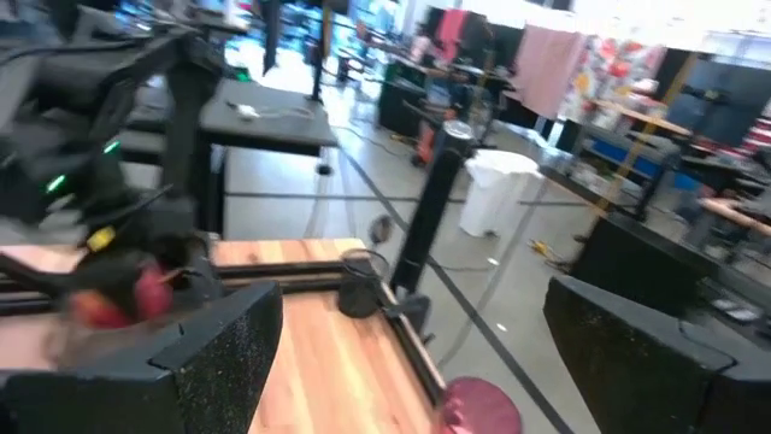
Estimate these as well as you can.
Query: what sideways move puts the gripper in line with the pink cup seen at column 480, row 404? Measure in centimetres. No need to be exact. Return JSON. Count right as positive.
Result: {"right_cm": 10}
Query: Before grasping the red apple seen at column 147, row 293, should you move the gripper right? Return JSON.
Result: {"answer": false}
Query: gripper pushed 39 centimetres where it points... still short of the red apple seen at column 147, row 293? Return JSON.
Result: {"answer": false}
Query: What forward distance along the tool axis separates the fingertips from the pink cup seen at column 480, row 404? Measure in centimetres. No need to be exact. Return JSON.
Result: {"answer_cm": 25}
